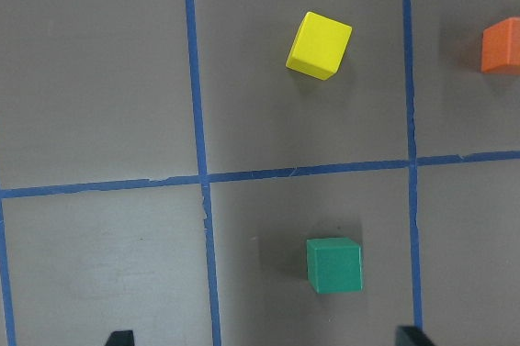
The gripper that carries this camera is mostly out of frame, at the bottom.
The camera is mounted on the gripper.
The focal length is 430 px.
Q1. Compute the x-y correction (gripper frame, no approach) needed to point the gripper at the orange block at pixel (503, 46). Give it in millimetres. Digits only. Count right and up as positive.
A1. 277, 173

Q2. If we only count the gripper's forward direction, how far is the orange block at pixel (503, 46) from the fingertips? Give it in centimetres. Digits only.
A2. 30.3

